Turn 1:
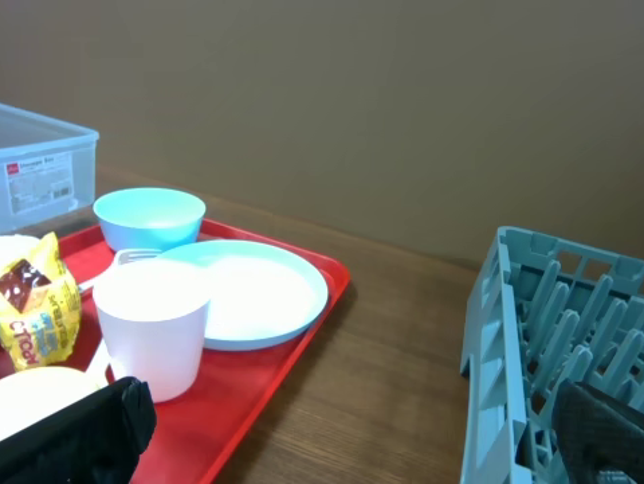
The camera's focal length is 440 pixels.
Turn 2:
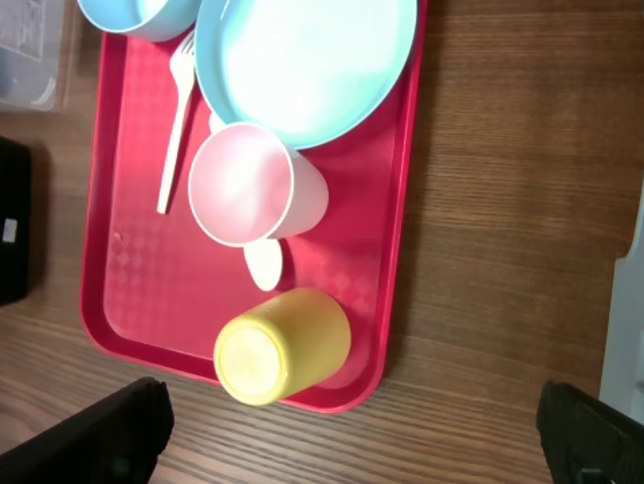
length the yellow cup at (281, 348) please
4.0 inches.
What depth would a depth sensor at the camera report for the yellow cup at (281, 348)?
10.3 inches.
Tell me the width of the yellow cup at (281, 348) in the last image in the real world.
2.4 inches.
